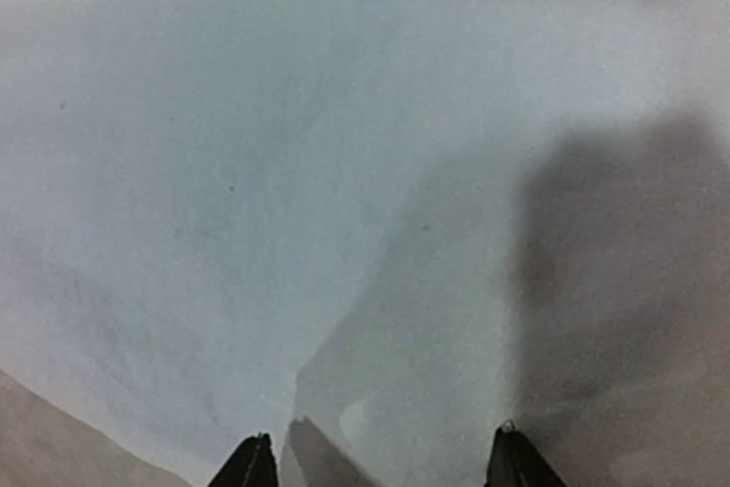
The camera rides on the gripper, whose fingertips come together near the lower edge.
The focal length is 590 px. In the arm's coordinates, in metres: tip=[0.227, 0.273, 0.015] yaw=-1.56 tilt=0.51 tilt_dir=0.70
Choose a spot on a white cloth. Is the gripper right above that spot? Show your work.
White cloth: at (420, 146)
Going straight down, the gripper lands at: (392, 450)
Gap right in the picture: about 0.005 m
Gap up in the picture: about 0.055 m
Picture right, in the arm's axes = (cos(yaw), sin(yaw)) = (cos(-1.56), sin(-1.56)) = (0.011, -1.000)
Picture up, in the arm's axes = (-sin(yaw), cos(yaw)) = (1.000, 0.011)
Move = gap right * picture right + gap up * picture up = 0.005 * (0.011, -1.000) + 0.055 * (1.000, 0.011) = (0.055, -0.004) m
Target = tip + move = (0.227, 0.273) + (0.055, -0.004) = (0.282, 0.269) m
Length of the move = sqrt(0.055^2 + (-0.004)^2) = 0.055 m
Lined up (within 0.02 m)? 0.055 >= 0.02, so no
